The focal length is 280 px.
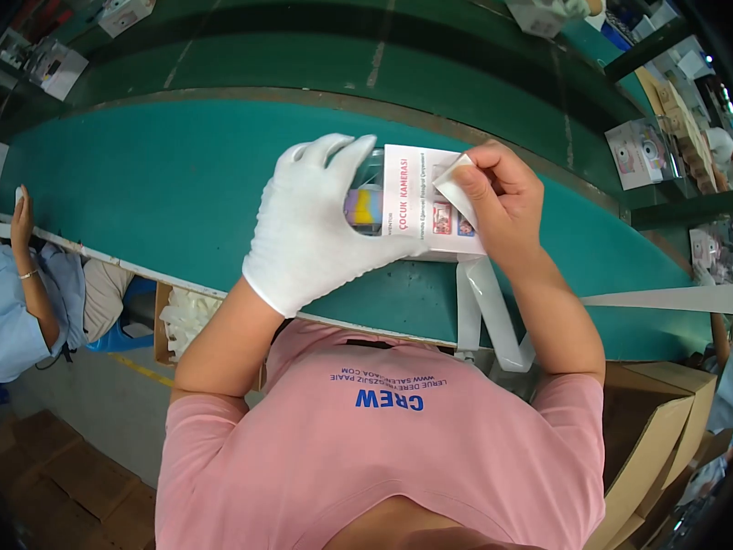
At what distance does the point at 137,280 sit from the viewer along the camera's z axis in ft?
2.106

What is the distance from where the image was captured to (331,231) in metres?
0.208

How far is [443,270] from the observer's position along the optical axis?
1.269ft

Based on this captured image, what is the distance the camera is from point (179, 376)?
0.262 metres

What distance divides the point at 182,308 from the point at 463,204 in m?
0.839

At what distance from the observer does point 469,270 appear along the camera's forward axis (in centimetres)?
31.7

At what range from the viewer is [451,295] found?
38.9 cm

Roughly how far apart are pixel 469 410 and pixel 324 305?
0.228 metres

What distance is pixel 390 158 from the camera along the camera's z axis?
23.5 centimetres

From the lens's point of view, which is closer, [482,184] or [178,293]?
[482,184]

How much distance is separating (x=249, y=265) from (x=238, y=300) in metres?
0.042

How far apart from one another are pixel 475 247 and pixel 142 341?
1109 mm

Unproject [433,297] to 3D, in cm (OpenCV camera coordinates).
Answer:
(9.4, 3.1, 38.5)

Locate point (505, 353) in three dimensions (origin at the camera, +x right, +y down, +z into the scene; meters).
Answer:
(0.194, 0.109, 0.347)

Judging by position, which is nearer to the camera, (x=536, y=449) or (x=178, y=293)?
(x=536, y=449)

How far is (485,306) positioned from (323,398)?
8.92 inches

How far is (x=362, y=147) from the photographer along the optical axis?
0.215 metres

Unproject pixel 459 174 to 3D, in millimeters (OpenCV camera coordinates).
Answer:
(67, -71, 184)

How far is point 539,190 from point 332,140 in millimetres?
177

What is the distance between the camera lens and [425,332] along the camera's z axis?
0.387 meters
